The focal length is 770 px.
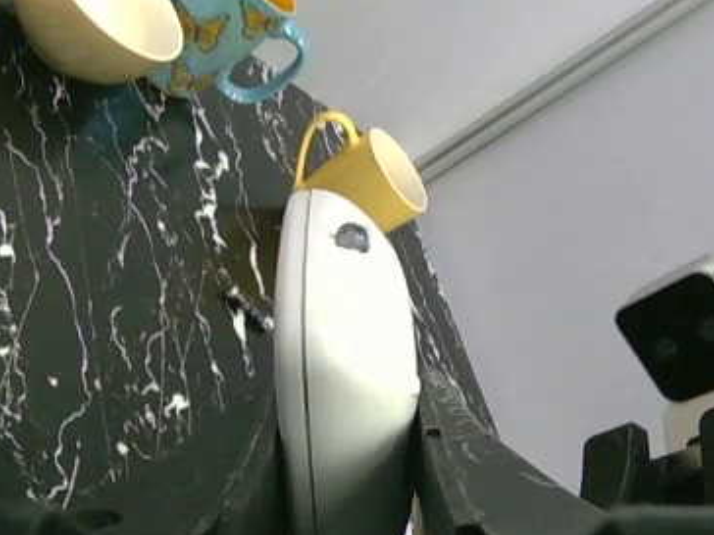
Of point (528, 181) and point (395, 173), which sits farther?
point (528, 181)

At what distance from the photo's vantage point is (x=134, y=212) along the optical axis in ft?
1.627

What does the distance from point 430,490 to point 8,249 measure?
14.36 inches

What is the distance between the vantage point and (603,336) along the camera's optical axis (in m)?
0.835

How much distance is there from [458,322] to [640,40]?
39.4 cm

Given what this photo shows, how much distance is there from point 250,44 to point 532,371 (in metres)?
0.495

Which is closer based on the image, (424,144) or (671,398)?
(671,398)

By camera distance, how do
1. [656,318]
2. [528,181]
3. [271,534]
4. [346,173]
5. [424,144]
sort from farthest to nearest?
1. [424,144]
2. [528,181]
3. [346,173]
4. [656,318]
5. [271,534]

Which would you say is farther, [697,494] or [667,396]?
[667,396]

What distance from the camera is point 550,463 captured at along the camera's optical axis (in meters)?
0.830

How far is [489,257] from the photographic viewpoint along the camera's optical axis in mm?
942

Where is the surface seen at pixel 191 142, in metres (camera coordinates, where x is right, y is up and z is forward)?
(-0.129, 0.098, 0.600)

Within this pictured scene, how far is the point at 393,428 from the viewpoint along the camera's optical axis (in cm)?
10.4

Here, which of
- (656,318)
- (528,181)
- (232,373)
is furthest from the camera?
(528,181)

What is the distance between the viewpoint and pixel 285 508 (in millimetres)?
97

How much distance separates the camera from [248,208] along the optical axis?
621 millimetres

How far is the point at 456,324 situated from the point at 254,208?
1.116 ft

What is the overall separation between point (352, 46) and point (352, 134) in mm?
234

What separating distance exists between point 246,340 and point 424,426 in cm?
42.8

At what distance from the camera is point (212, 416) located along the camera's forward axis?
17.98 inches

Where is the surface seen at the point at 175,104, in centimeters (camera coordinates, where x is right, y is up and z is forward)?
(-14.4, 12.9, 61.2)

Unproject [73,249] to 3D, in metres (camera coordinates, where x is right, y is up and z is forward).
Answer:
(-0.160, 0.010, 0.432)

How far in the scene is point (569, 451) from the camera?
2.695 feet
